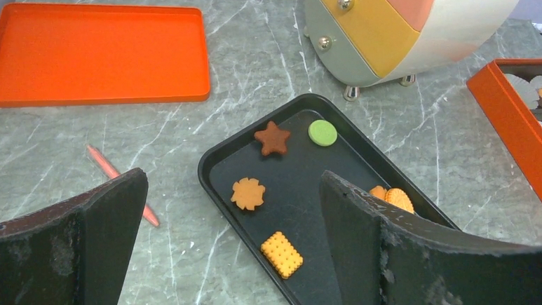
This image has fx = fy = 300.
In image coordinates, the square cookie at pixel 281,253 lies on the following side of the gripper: right.
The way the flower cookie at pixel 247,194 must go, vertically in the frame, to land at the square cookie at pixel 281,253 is down.
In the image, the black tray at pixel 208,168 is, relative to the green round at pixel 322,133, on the left.
